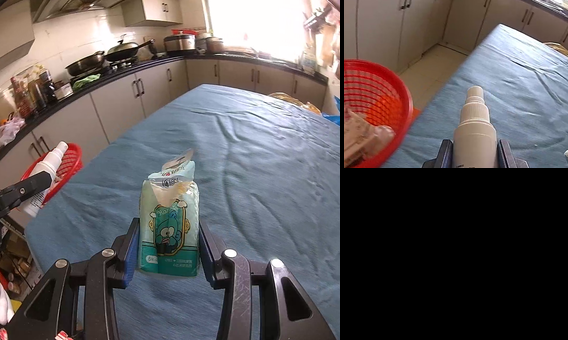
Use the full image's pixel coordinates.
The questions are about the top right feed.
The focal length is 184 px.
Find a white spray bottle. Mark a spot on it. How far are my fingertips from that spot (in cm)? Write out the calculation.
Where the fingertips would meet: pixel (475, 145), depth ≈ 13.1 cm
White spray bottle: pixel (474, 158), depth ≈ 10.1 cm
Forward = object depth − fingertip depth = 10.1 − 13.1 = -3.0 cm
Right of the fingertips ≈ 0.0 cm
Down from the fingertips ≈ 0.0 cm
Total distance = √(forward² + right² + down²) = √((-3.0)² + 0.0² + 0.0²) = 3.0 cm
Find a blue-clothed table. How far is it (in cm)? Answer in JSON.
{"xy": [536, 84], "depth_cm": 38.0}
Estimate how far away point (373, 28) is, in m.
0.794
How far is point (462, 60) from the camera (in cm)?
178.6
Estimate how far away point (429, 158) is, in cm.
18.1
